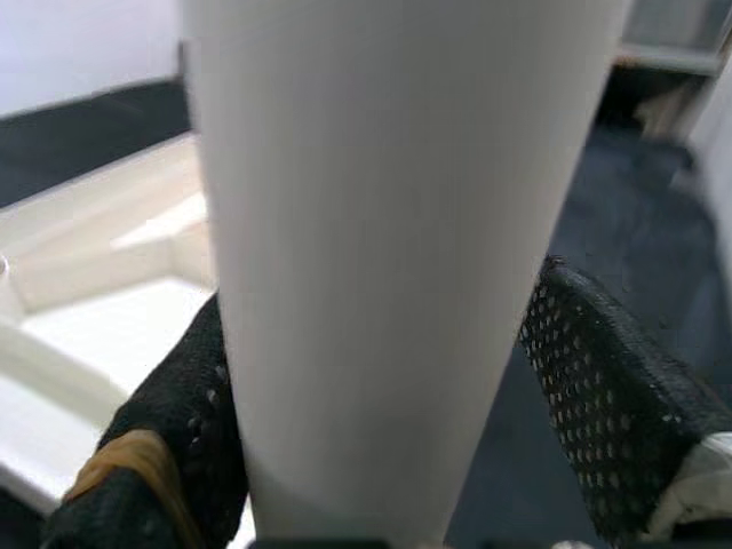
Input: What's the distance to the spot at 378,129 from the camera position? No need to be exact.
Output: 2 inches
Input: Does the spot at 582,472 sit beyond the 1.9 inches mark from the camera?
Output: yes
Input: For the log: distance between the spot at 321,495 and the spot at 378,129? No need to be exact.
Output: 2 inches
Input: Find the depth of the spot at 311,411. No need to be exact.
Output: 2 inches
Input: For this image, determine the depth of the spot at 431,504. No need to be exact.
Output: 3 inches
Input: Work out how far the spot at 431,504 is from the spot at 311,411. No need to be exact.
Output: 1 inch
